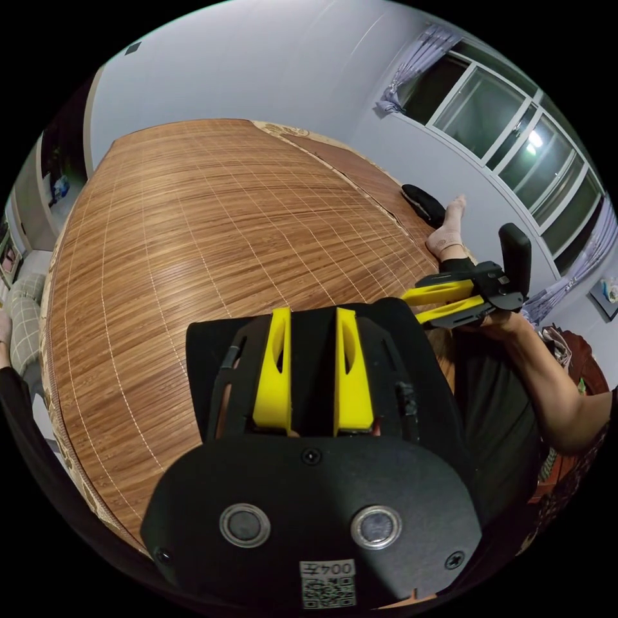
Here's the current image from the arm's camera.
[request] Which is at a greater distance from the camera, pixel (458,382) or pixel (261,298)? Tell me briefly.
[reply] Measured from the camera, the farther of pixel (458,382) and pixel (261,298) is pixel (458,382).
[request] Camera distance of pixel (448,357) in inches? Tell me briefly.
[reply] Along the camera's viewing axis, pixel (448,357) is 13.7 inches out.
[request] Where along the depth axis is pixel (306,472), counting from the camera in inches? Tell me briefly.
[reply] Looking through the camera, pixel (306,472) is about 1.6 inches away.
